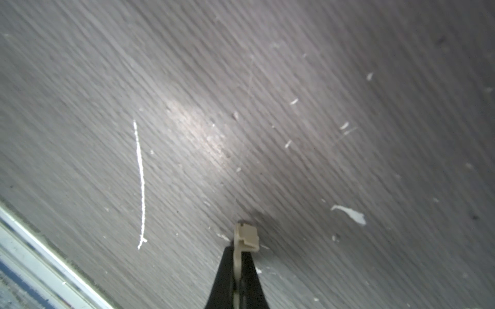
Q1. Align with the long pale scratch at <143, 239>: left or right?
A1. Should be left.

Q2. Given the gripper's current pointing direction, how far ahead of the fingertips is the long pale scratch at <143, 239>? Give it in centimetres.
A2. Around 1.5cm forward.

